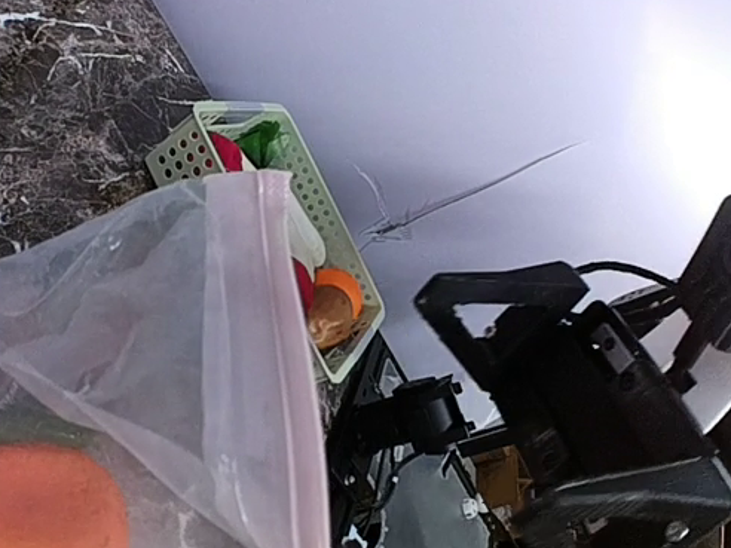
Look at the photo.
### Camera-to-surface at (379, 186) range? (Unit: m) Roughly is fine.
0.72

### Tell me if the surface at (17, 201) is farther away than the surface at (641, 357).
Yes

### What's the distance between the surface at (629, 431) and the surface at (543, 74)? (Unit: m) Roughly is fine.
0.56

